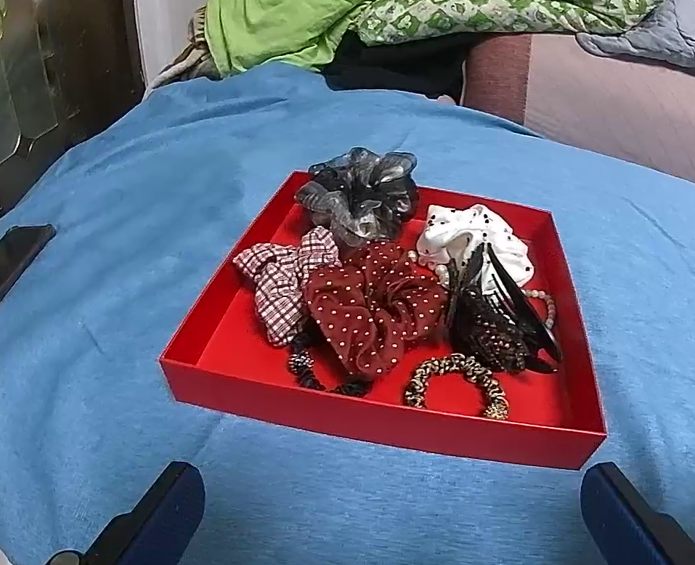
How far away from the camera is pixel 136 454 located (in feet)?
0.701

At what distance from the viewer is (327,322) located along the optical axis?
0.237 metres

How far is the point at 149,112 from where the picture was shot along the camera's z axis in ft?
2.119

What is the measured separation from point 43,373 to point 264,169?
1.006 feet

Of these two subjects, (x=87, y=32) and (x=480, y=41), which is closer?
(x=480, y=41)

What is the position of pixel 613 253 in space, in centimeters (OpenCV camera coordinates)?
(25.2, -3.5, 37.4)

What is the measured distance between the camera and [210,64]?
0.750 metres

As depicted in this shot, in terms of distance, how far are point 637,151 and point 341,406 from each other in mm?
675

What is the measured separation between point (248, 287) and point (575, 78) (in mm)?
605

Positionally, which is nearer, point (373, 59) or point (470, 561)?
point (470, 561)

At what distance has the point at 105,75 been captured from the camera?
3.064 feet

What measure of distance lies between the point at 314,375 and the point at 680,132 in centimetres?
70.6

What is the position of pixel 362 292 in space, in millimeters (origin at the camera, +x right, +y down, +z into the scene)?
(8, 5, 243)

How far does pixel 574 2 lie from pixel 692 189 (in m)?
0.355

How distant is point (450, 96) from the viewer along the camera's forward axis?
72.9 cm

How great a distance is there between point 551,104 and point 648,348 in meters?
0.489

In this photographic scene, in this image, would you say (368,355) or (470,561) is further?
(368,355)

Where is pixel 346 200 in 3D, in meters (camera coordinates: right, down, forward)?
(-0.001, -0.063, 0.339)

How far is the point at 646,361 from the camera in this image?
265 mm

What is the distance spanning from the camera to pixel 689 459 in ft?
0.650

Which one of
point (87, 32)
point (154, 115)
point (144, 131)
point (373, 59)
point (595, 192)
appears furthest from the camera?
point (87, 32)

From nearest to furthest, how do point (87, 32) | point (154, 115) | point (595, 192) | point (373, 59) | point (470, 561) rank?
point (470, 561) → point (595, 192) → point (154, 115) → point (373, 59) → point (87, 32)

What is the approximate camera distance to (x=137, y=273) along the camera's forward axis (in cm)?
33.9
